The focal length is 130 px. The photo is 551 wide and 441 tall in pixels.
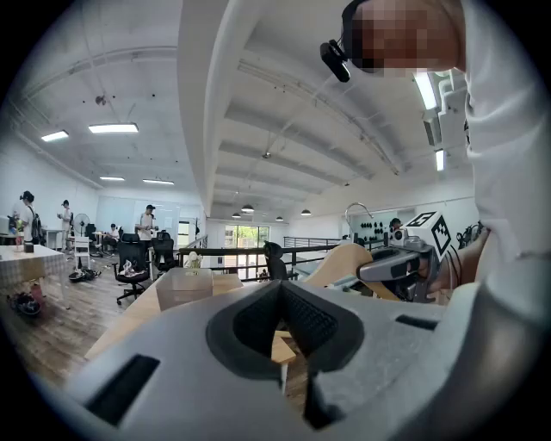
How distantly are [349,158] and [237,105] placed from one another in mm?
3742

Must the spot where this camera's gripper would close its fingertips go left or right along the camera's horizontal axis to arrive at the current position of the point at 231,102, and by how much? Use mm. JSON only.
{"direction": "left", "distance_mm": 903}

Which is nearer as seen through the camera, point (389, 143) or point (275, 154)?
point (389, 143)

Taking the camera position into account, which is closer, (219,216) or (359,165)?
(359,165)

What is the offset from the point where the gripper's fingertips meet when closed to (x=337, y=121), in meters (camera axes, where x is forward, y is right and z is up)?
(1.965, 1.193, 1.987)

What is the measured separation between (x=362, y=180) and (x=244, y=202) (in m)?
5.823

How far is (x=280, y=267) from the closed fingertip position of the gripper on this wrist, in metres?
1.093

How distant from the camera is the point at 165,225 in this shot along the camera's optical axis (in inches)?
179.06

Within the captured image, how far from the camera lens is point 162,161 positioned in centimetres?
361.1

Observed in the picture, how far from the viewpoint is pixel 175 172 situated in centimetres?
454.9

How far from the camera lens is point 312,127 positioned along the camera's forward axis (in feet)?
8.777

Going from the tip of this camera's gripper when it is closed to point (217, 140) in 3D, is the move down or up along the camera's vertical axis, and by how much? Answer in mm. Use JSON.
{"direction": "up", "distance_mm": 2208}

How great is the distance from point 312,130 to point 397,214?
5.433 meters

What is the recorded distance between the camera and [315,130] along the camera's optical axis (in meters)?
2.776

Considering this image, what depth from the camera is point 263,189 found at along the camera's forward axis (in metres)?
6.234

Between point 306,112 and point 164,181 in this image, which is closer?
point 306,112

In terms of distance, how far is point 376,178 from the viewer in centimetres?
472.7

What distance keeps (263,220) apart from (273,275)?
5.205 m

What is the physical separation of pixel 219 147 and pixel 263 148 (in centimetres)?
134.2

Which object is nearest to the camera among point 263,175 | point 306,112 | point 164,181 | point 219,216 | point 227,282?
point 227,282

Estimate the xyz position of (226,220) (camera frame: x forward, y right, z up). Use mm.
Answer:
(6033, -2420, -105)

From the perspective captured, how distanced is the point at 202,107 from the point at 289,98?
201.9 cm

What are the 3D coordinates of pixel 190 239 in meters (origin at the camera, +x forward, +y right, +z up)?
(5.205, -3.891, -0.915)

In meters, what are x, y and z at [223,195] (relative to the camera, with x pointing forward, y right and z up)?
(6.174, -2.680, 1.186)

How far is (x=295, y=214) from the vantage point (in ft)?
22.898

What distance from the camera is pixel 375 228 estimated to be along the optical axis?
18.137 feet

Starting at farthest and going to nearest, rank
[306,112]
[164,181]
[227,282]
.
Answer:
[164,181] > [306,112] > [227,282]
